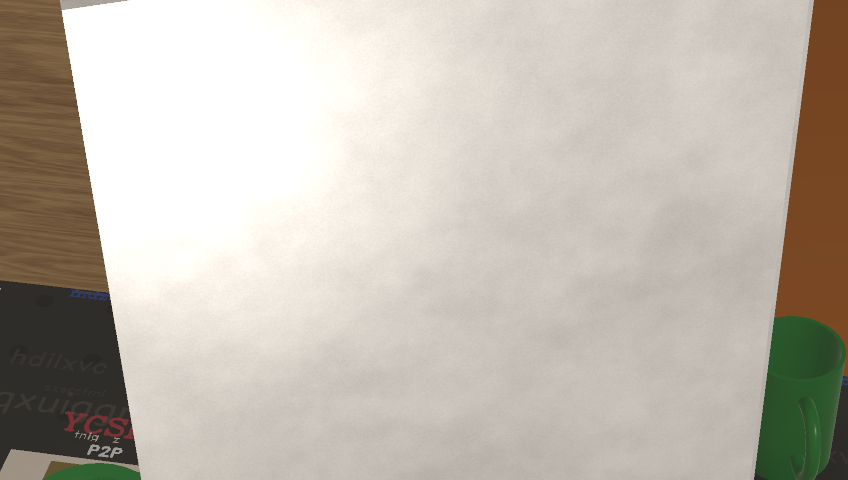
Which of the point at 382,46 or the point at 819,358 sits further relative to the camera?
the point at 819,358

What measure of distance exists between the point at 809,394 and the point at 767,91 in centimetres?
53.8

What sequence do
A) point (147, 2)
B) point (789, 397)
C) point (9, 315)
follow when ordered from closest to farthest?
point (147, 2)
point (789, 397)
point (9, 315)

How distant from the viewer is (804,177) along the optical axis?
121.49 inches

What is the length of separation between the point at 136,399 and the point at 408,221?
14.1 cm

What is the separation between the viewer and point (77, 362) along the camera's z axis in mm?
1459

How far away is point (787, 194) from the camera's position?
0.838 m

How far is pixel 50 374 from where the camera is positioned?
1449 mm

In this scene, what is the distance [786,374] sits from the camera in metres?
1.367

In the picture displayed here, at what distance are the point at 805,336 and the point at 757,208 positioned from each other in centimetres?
52.7

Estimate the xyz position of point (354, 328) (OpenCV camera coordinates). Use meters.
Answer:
(-0.030, 0.038, 0.824)

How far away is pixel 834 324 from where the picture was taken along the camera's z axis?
2.818 meters

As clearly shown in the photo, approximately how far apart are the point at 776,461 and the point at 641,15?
2.130 feet

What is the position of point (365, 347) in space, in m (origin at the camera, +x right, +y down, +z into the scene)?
(-0.025, 0.046, 0.832)

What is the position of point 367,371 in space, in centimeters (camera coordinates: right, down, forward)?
(-2.5, 5.7, 84.1)

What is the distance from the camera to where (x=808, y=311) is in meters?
2.841

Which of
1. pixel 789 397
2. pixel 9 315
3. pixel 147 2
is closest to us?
pixel 147 2

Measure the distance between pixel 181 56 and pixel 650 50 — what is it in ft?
0.614

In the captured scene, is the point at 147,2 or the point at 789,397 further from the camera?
the point at 789,397

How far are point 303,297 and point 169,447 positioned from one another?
0.097 meters

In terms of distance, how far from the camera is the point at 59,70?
97.83 inches

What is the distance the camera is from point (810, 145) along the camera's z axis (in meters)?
3.150
